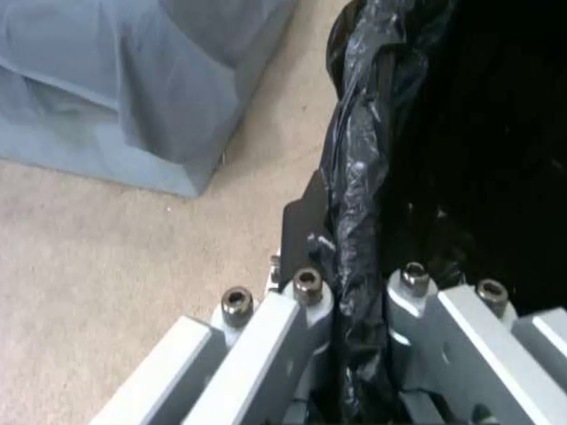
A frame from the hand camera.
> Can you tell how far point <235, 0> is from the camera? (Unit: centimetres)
Roughly 57 cm from the viewpoint.
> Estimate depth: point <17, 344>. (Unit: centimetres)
Looks like 61 cm.
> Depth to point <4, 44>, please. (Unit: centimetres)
I'd say 51 cm.
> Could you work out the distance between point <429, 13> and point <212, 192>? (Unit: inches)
Best guess: 22 in.
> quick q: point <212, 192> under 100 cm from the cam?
Yes.
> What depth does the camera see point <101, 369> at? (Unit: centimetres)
It's 53 cm away.
